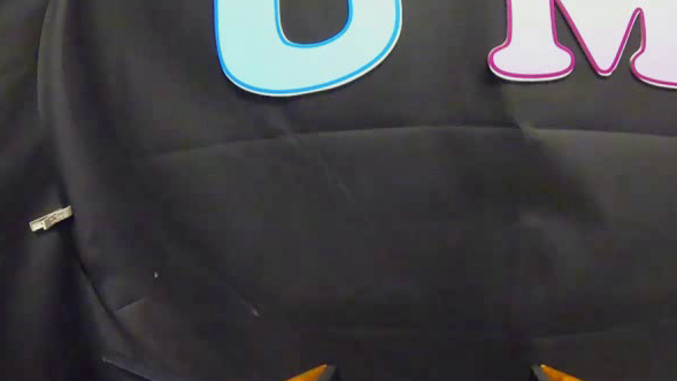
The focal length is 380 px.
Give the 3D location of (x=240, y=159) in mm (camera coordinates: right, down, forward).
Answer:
(-150, -56, 561)

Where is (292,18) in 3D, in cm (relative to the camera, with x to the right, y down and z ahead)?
(-8.0, -27.5, 48.0)

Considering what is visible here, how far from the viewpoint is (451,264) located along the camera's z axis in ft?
1.707

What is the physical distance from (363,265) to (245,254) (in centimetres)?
20.3

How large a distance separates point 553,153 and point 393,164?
0.216 m

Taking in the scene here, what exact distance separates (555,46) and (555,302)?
0.438 metres

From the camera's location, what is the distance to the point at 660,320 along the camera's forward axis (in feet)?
1.421

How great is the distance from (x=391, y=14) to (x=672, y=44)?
397mm

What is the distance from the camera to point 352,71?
18.98 inches

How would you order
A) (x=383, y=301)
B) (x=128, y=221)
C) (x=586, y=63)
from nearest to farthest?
(x=586, y=63), (x=383, y=301), (x=128, y=221)

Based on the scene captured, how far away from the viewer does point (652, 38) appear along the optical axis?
1.129 ft

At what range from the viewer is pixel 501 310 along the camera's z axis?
51.9 cm

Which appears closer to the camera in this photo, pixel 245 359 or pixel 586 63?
pixel 586 63

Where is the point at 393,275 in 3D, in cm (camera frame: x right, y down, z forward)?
(8.1, 14.7, 55.1)

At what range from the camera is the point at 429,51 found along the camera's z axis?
448 millimetres

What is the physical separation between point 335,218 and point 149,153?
35.9 centimetres

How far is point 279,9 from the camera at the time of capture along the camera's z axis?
0.481 metres

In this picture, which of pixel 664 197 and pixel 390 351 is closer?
pixel 664 197

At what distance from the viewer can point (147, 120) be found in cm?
58.7

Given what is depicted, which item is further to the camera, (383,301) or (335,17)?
(383,301)

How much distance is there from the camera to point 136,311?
75.3 centimetres

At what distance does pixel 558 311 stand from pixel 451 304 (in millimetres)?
177

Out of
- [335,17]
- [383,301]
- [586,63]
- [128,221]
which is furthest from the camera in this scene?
[128,221]
